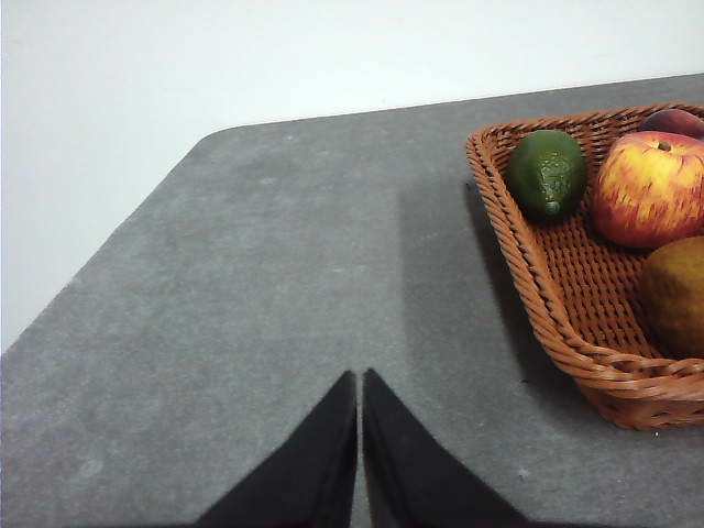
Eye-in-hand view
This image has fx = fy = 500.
Measured from the camera, the point at (297,168) sits behind the green fruit at (547,169) by 0.218 m.
In this photo, of the point at (671,180) and the point at (525,94), the more distant one is the point at (525,94).
Measured from the camera, the farther of the golden fruit at (673,295) and the wicker basket at (572,331) is the golden fruit.
Between the point at (355,372) and the point at (314,418), the one that comes first in depth is the point at (314,418).
The picture puts the red-yellow apple at (651,187) at a depth of 0.294 m.
The point at (652,466) has a depth from the camera of 0.219 m.
Along the camera's viewing axis, the point at (218,107) is 0.715 m out.
